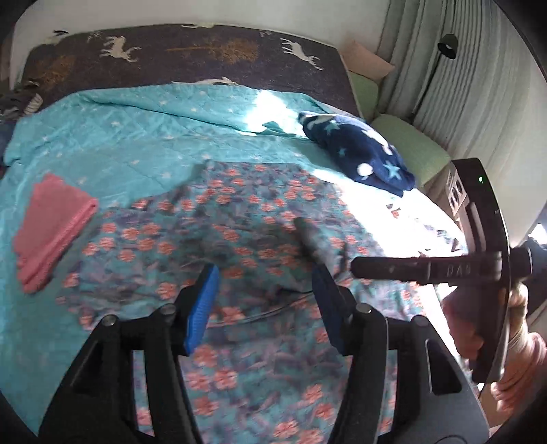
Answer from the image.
Out of the bed at [137, 137] and point [440, 171], the one further from the camera is point [440, 171].
From where the picture was taken, the flowery cloth at [239, 239] is about 243 mm away.
Seen from the camera, point [168, 65] lies further off than point [327, 391] by about 527 mm.
When point [236, 313] and point [267, 58] are compared by camera distance, the farther is point [267, 58].
